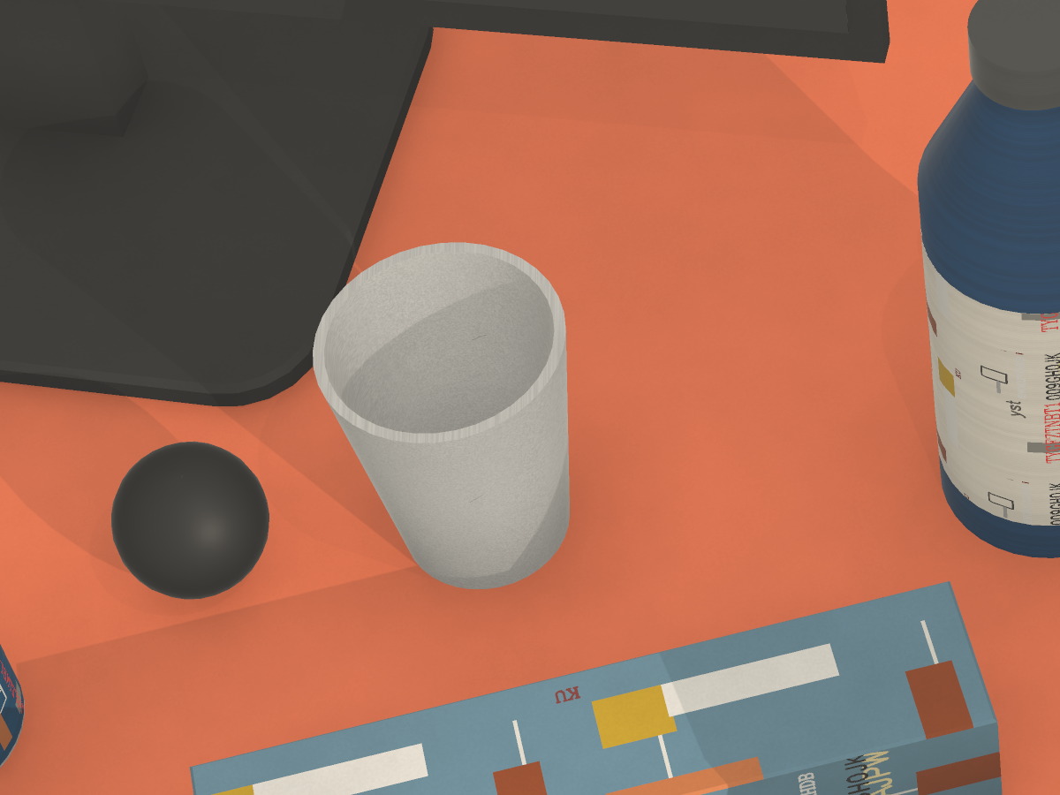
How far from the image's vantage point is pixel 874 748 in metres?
0.789

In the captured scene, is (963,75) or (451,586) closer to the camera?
(451,586)

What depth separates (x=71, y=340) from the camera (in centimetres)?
94.6

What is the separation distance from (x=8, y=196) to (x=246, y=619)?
6.90 inches

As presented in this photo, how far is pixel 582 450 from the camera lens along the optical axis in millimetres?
906

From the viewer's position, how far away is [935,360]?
0.829 metres

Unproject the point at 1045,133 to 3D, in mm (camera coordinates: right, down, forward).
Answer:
(119, -61, 753)

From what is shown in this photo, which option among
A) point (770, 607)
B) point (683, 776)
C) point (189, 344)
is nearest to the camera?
point (683, 776)

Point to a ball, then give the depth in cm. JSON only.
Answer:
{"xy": [190, 520], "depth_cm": 86.3}

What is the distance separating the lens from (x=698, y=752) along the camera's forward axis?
79.6 centimetres

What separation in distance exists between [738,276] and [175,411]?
0.547 feet

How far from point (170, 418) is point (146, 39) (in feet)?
0.476

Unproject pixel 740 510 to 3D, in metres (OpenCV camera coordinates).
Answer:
(0.057, 0.031, 0.886)

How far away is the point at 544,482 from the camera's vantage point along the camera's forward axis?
0.853 metres

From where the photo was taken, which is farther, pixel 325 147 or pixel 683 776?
pixel 325 147

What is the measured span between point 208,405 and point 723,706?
20.7 cm

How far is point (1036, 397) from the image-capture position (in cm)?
80.8

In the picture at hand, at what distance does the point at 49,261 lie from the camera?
3.169 feet
